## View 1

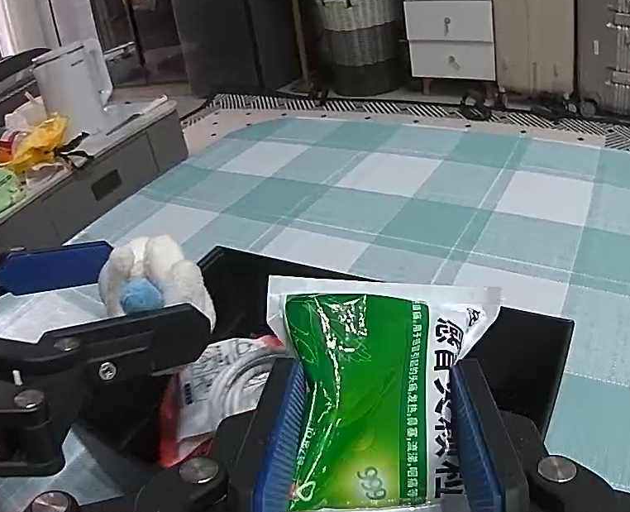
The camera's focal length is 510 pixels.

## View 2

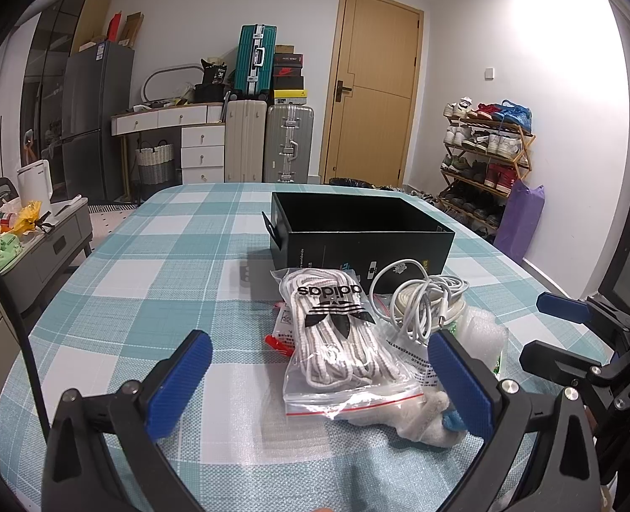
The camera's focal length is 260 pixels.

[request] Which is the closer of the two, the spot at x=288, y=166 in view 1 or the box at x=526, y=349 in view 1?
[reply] the box at x=526, y=349 in view 1
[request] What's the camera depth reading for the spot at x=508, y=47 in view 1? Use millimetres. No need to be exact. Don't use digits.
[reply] one thousand six hundred twenty-two millimetres
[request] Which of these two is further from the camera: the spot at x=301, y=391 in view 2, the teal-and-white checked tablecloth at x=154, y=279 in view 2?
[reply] the teal-and-white checked tablecloth at x=154, y=279 in view 2
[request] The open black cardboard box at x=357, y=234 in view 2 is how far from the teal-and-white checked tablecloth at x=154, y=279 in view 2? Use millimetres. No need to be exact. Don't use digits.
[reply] two hundred eleven millimetres
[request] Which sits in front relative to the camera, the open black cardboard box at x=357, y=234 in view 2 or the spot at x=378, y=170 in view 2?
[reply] the open black cardboard box at x=357, y=234 in view 2
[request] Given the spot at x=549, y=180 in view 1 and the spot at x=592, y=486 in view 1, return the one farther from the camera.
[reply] the spot at x=549, y=180 in view 1
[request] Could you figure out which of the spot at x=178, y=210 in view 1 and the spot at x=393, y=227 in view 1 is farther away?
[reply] the spot at x=178, y=210 in view 1
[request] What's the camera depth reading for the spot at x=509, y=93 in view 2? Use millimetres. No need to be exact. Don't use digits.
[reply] one thousand one hundred two millimetres
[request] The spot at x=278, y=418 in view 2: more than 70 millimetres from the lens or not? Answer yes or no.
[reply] yes
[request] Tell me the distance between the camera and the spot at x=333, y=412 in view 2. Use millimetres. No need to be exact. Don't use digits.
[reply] one hundred twelve millimetres
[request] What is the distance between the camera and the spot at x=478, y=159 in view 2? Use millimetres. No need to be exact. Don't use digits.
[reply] one thousand four hundred sixty-nine millimetres
